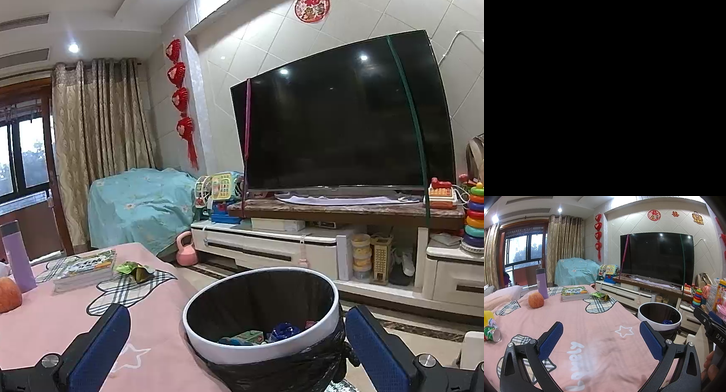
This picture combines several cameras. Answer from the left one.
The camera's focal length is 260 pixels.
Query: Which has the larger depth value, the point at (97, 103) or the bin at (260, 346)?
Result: The point at (97, 103)
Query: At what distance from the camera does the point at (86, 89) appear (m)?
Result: 2.249 meters
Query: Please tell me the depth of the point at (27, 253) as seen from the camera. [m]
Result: 2.790 meters
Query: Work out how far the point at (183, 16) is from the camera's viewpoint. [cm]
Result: 192.3 centimeters
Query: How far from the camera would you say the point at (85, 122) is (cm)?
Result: 226.5 centimeters
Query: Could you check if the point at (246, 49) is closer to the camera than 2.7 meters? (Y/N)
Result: Y
